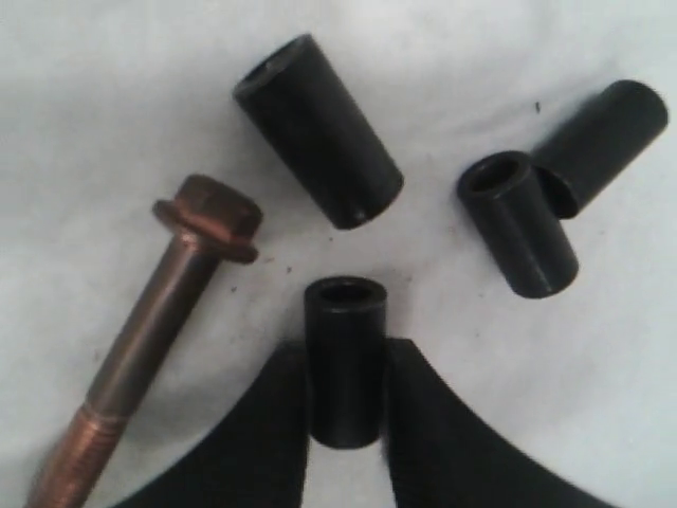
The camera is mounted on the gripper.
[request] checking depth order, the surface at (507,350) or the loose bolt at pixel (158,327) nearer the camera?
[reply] loose bolt at pixel (158,327)
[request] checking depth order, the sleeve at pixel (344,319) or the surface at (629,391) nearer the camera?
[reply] sleeve at pixel (344,319)
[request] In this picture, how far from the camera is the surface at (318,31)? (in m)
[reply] 0.104
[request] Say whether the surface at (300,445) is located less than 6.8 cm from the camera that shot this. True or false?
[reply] False.
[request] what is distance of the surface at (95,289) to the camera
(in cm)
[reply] 10.1
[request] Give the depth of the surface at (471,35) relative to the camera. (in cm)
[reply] 11.8
